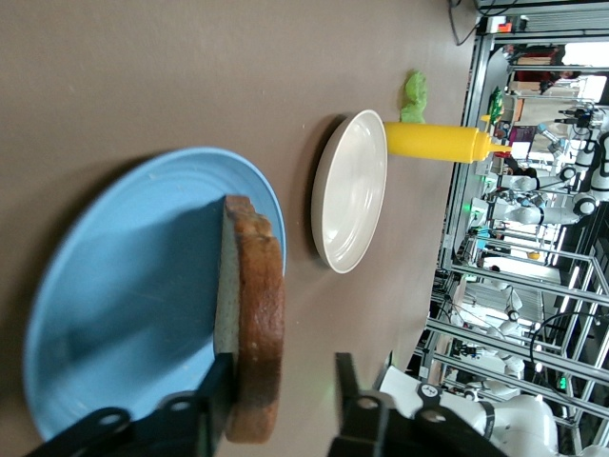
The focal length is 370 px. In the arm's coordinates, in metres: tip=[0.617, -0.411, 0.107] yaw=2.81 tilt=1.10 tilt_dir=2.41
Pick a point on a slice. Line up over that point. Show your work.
Slice: at (248, 330)
Where the gripper would land: (136, 308)
Gap right in the image ≈ -0.012 m (measured in the arm's xy plane; from this camera angle, the point appears right of the landing spot)
Gap up in the image ≈ 0.030 m (measured in the arm's xy plane; from this camera angle, the point appears below the landing spot)
Image right, in the arm's axes = (cos(yaw), sin(yaw)) = (cos(2.81), sin(2.81)) = (-0.946, 0.326)
Image up, in the arm's axes = (-sin(yaw), cos(yaw)) = (-0.326, -0.946)
Move = gap right × image right + gap up × image up = -0.012 × (-0.946, 0.326) + 0.030 × (-0.326, -0.946) = (0.002, -0.032) m
Goal = tip + move = (0.617, -0.411) + (0.002, -0.032) = (0.619, -0.443) m
Length of the move = √(0.002² + (-0.032)²) = 0.032 m
Lined up before the move (within 0.02 m)? 0.032 ≥ 0.02, so no
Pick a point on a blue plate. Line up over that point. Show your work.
Blue plate: at (121, 323)
Where the gripper would land: (136, 308)
Gap right in the image ≈ -0.011 m
Gap up in the image ≈ -0.003 m
Image right, in the arm's axes = (cos(yaw), sin(yaw)) = (cos(2.81), sin(2.81)) = (-0.946, 0.326)
Image up, in the arm's axes = (-sin(yaw), cos(yaw)) = (-0.326, -0.946)
Move = gap right × image right + gap up × image up = -0.011 × (-0.946, 0.326) + (-0.003) × (-0.326, -0.946) = (0.011, -0.001) m
Goal = tip + move = (0.617, -0.411) + (0.011, -0.001) = (0.628, -0.412) m
Length of the move = √(0.011² + (-0.001)²) = 0.011 m
Lined up before the move (within 0.02 m)? 0.011 < 0.02, so yes
